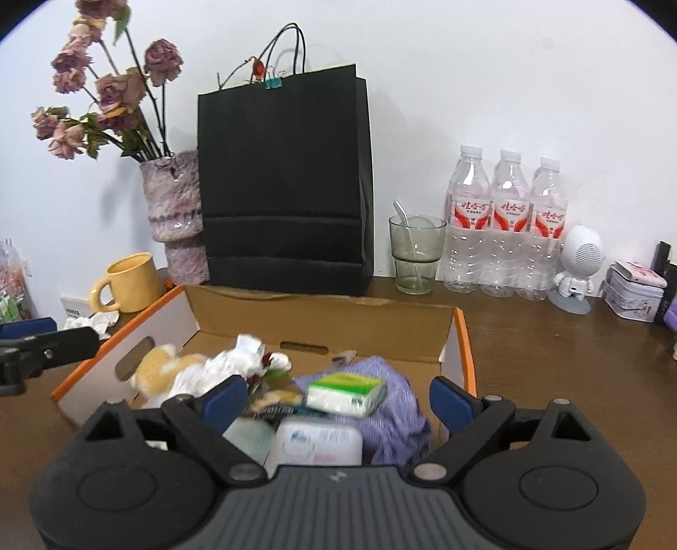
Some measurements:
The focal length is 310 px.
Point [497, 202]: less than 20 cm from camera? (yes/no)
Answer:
No.
